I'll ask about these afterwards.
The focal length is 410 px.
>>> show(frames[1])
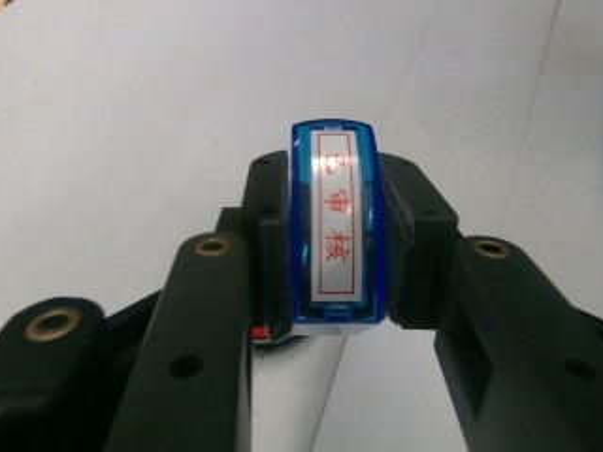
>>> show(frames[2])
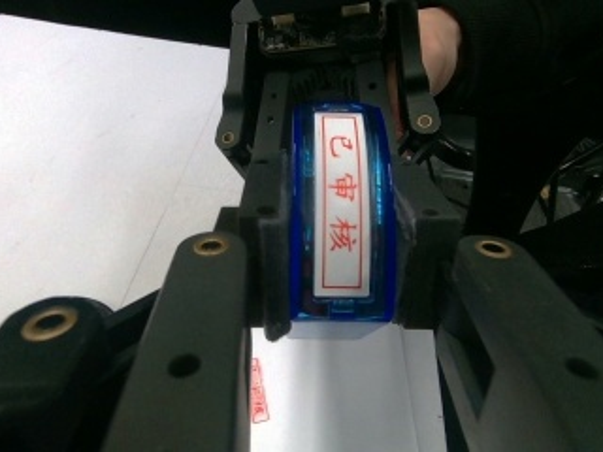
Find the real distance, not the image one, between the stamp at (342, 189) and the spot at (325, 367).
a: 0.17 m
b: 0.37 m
a
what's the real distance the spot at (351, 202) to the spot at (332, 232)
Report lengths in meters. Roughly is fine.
0.01 m
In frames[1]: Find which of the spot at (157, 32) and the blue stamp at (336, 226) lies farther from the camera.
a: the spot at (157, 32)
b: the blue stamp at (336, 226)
a
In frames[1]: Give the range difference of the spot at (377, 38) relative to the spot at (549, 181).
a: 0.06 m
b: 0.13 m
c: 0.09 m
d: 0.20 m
a
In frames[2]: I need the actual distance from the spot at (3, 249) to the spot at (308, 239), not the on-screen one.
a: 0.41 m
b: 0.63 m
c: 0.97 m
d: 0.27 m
d
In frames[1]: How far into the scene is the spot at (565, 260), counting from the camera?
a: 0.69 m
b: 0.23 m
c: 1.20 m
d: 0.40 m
b
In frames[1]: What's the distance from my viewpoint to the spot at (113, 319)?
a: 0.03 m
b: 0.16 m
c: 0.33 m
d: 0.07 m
d
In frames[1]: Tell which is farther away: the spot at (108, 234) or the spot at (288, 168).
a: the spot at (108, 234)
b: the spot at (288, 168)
a
